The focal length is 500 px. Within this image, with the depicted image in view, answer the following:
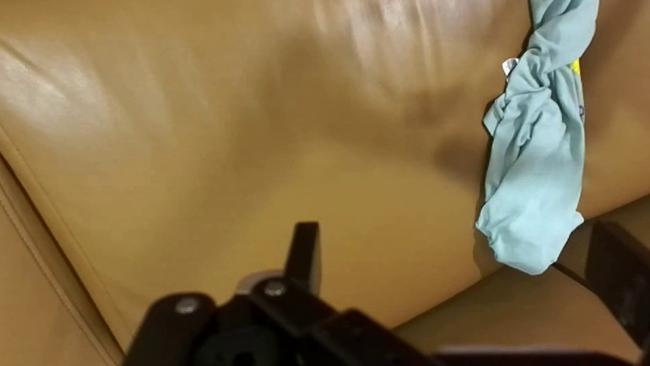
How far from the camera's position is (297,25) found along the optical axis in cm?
46.3

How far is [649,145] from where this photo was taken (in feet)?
2.33

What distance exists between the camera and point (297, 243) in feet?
0.47

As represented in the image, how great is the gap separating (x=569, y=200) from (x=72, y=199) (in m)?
0.55

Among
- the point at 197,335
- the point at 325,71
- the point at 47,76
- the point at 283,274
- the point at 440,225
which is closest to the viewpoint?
the point at 197,335

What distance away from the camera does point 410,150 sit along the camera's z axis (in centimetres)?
54.0

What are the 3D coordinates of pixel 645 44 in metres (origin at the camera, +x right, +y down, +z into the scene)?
(0.421, -0.183, 0.625)

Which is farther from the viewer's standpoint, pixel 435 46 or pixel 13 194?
pixel 435 46

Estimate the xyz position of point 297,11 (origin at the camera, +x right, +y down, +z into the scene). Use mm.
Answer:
(-24, -157, 460)

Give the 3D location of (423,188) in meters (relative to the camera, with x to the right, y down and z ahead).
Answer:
(0.114, 0.006, 0.566)

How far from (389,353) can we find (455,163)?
506mm

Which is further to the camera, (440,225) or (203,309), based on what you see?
(440,225)

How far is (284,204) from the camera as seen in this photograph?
513mm

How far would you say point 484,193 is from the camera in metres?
0.60

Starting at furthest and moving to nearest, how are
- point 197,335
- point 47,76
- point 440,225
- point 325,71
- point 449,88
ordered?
point 440,225 > point 449,88 > point 325,71 > point 47,76 > point 197,335

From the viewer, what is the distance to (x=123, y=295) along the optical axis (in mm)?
499

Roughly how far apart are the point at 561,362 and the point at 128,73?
1.388ft

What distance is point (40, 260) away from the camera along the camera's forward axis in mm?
467

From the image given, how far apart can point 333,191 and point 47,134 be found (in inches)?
10.24

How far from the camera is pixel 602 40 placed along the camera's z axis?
600mm

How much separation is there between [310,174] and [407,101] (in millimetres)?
127

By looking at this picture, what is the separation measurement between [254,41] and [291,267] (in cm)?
36.2

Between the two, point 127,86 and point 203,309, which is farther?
point 127,86
